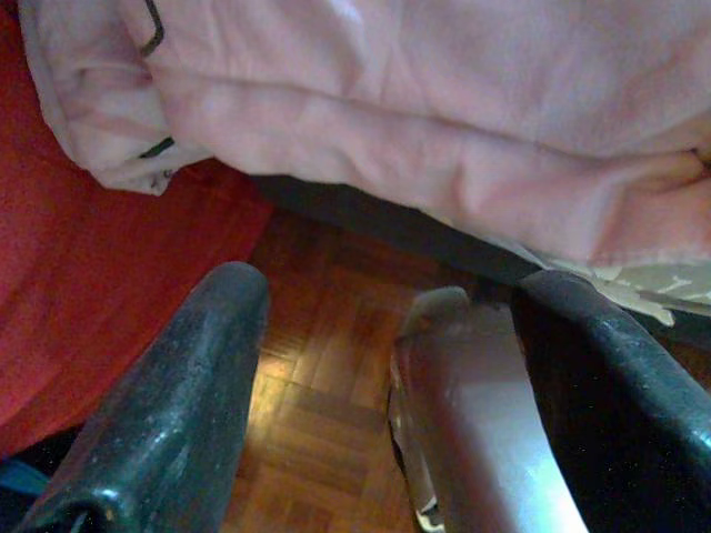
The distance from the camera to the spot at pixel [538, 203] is 0.16 m.
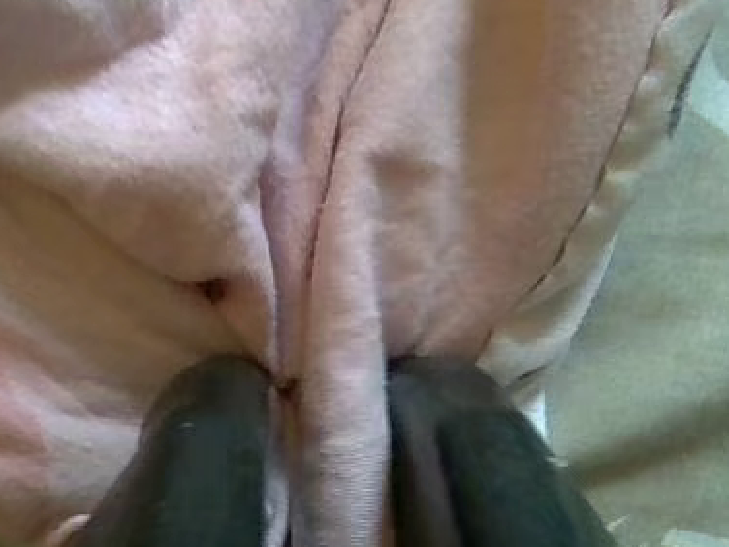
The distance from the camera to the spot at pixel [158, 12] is 0.07 m.
